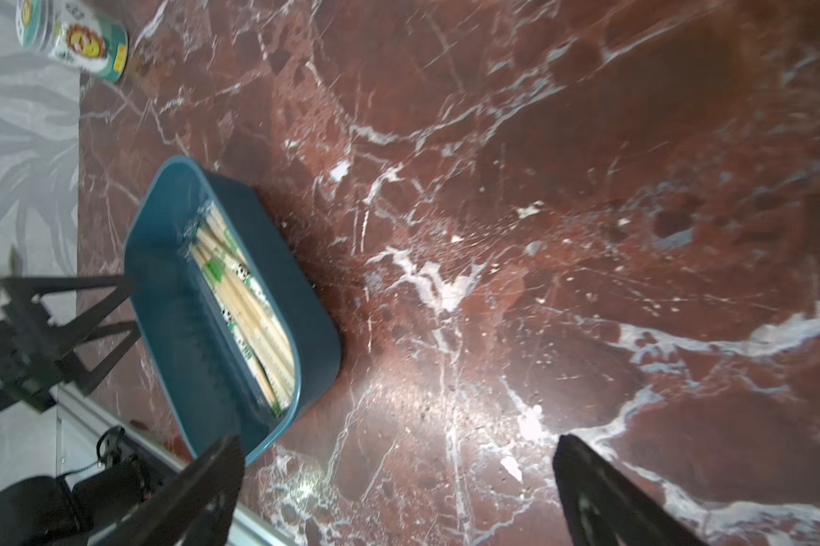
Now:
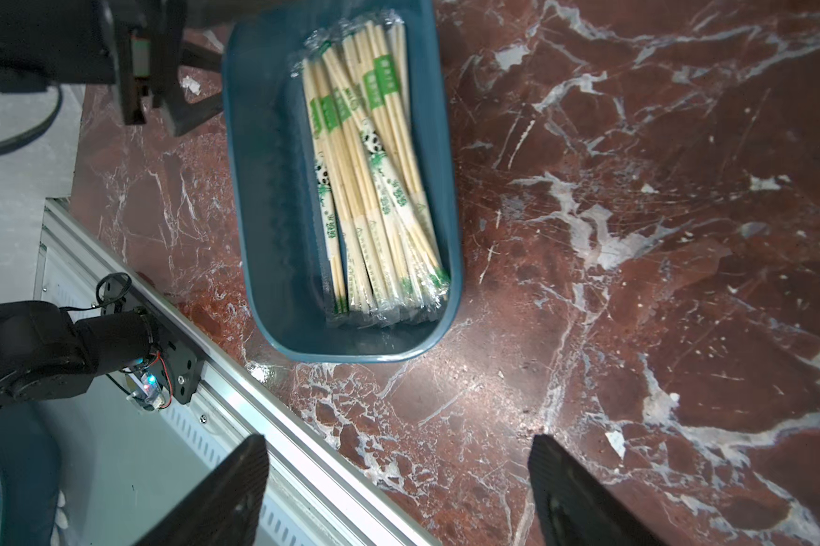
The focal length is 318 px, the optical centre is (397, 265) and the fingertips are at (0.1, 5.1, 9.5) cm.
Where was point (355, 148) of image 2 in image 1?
[237, 283]
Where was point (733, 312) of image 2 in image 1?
[548, 319]
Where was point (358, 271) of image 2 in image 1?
[271, 373]
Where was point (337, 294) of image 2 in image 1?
[269, 401]
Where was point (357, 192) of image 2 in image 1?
[249, 313]
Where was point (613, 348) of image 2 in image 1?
[479, 379]
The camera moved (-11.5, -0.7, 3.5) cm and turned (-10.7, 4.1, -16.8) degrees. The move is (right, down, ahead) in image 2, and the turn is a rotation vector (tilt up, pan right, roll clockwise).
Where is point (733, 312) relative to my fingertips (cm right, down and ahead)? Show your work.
Match in image 1: (548, 319)
Lens distortion: small
Corrected for the turn = (548, 319) rotated by (10.7, -4.1, 16.8) degrees = (506, 295)
Parallax in x = 506 - 733 = -227 px
Pixels from centre = 506 - 397 = 109 px
Depth = (focal length × move right - pixels from centre × move ahead) / parallax = (318 × (-11.5) - 109 × 3.5) / (-227) = (-3657 - 381.5) / (-227) = -4038.5 / (-227) = 17.8 cm
Right of the camera ≈ 18.9 cm
Down from the camera ≈ 2.4 cm
Offset = (right, down, depth) - fingertips = (18.9, 2.4, 17.8) - (0.1, 5.1, 9.5) = (18.8, -2.7, 8.3) cm
Is that point where the fingertips would close? no
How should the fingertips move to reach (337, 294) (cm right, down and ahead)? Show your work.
Match in image 1: (269, 401)
Lens distortion: small
Corrected for the turn = (269, 401) rotated by (10.7, -4.1, 16.8) degrees = (224, 295)
Parallax in x = 224 - 337 = -113 px
Pixels from centre = 224 - 397 = -173 px
Depth = (focal length × move right - pixels from centre × move ahead) / parallax = (318 × (-11.5) - (-173) × 3.5) / (-113) = (-3657 - (-605.5)) / (-113) = -3051.5 / (-113) = 27.0 cm
Right of the camera ≈ -5.1 cm
Down from the camera ≈ 2.2 cm
Offset = (right, down, depth) - fingertips = (-5.1, 2.2, 27.0) - (0.1, 5.1, 9.5) = (-5.2, -2.9, 17.5) cm
Is that point where the fingertips would close? no
